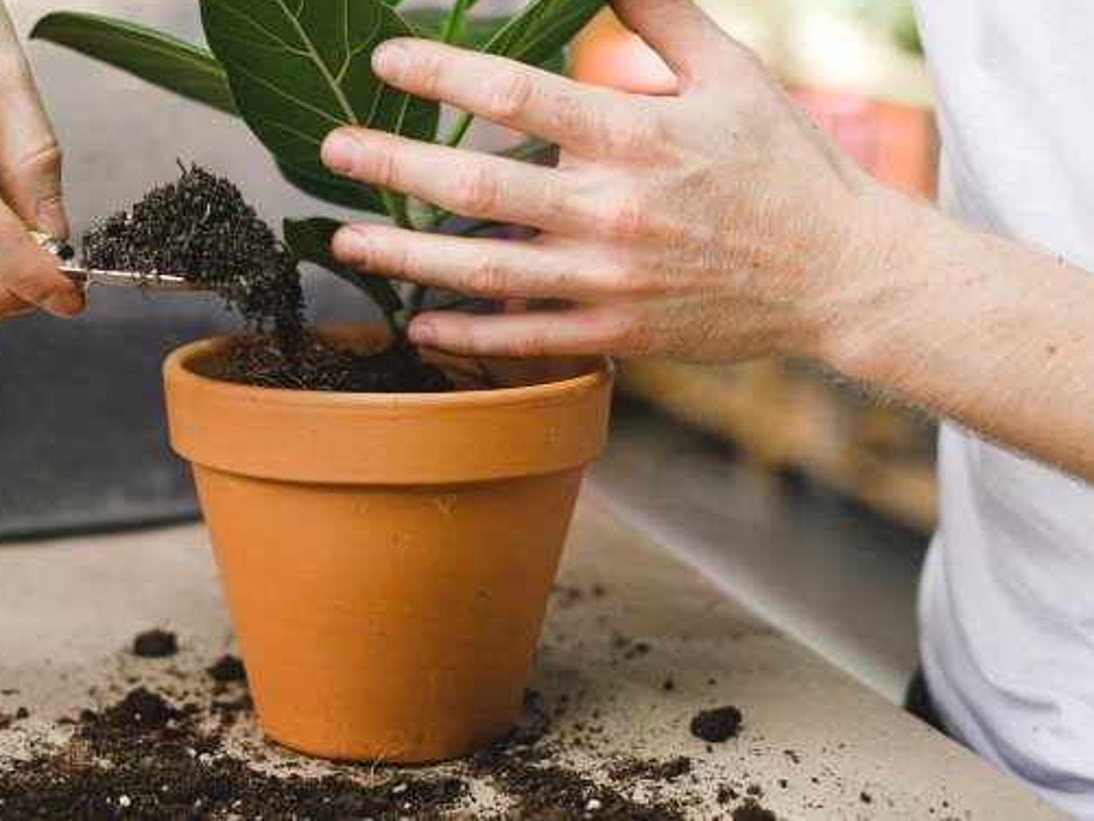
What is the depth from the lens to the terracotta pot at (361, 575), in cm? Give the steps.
Opposite edges: (165, 418), (610, 418)
Actual size across the line of sight ≈ 21.0 cm
Size in the image = 610 − 165 = 445 px
Focal length ≈ 1740 px
Depth = focal length × actual size ÷ size in the image = 1740 × 21.0 ÷ 445 = 82.1 cm
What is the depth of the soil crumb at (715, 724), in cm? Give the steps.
Opposite edges: (689, 724), (742, 724)
Actual size across the line of sight ≈ 2.6 cm
Size in the image = 742 − 689 = 53 px
Depth = focal length × actual size ÷ size in the image = 1740 × 2.6 ÷ 53 = 85.4 cm
